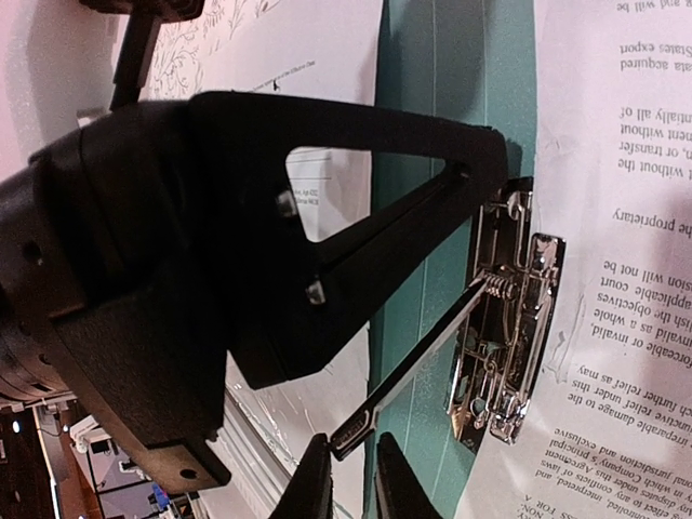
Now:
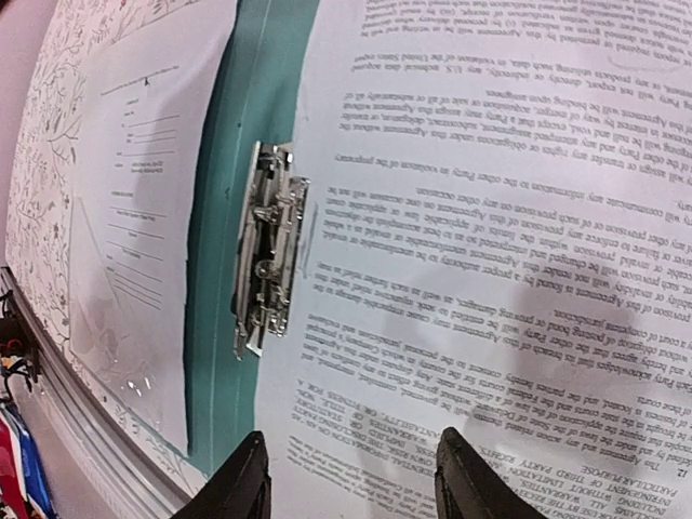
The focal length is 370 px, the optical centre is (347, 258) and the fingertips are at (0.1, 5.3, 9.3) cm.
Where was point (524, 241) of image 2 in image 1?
out of view
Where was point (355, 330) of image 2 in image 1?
[616, 454]
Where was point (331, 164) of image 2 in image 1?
[607, 225]
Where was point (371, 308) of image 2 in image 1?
[645, 433]
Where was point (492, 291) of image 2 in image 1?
out of view
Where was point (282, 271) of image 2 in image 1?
[524, 370]
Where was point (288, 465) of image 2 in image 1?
out of view
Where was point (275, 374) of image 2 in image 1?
[492, 482]
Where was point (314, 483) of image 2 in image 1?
out of view
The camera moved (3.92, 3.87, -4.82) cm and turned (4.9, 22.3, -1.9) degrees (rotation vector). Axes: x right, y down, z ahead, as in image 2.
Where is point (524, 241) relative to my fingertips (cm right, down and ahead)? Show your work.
Match in image 1: out of view, so can't triangulate
Depth by eye ≈ 11.4 cm
Right of the camera ≈ 5.9 cm
Down from the camera ≈ -0.5 cm
Offset = (right, down, depth) - fingertips = (5.9, -0.5, 11.4) - (0.1, 5.3, 9.3) = (5.8, -5.8, 2.1) cm
Would the fingertips close on that exact spot? no
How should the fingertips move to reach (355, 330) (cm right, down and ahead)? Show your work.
Match in image 1: (616, 454)
Lens distortion: too large to triangulate
Depth by eye ≈ 14.5 cm
Right of the camera = (x - centre x) * depth / focal length = (355 - 347) * 14.5 / 370 = 0.3 cm
Down from the camera = (y - centre y) * depth / focal length = (330 - 258) * 14.5 / 370 = 2.8 cm
Offset = (right, down, depth) - fingertips = (0.3, 2.8, 14.5) - (0.1, 5.3, 9.3) = (0.2, -2.5, 5.2) cm
Would the fingertips close on that exact spot? no
